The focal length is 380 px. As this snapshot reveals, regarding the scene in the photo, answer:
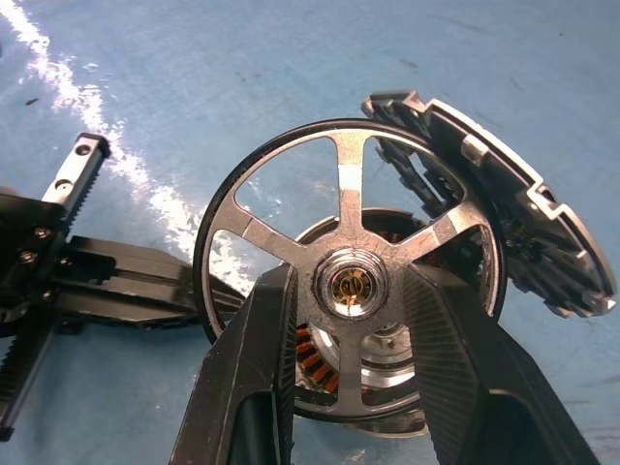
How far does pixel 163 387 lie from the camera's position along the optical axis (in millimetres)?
174

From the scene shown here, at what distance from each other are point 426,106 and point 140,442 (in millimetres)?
174

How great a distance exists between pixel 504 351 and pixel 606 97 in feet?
0.928

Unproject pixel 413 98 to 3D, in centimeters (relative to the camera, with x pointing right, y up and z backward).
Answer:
(2.7, 3.5, -9.7)

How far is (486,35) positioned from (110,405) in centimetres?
34.8

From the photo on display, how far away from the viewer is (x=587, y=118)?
249 millimetres

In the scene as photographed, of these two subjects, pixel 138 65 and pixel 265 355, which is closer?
pixel 265 355

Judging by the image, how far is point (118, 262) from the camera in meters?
0.166

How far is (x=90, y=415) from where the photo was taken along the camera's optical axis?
0.556ft

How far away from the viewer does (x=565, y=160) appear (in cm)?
23.3

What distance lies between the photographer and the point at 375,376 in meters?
0.140

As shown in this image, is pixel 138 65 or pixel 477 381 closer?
pixel 477 381

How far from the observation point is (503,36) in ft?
0.962

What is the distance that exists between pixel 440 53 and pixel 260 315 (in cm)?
28.0

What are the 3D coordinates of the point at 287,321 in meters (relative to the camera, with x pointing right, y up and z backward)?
(-0.004, -0.016, -0.074)

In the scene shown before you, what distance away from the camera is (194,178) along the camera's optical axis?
9.03 inches

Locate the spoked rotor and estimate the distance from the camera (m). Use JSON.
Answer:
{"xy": [352, 284], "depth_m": 0.100}

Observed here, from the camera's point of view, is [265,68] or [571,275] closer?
[571,275]
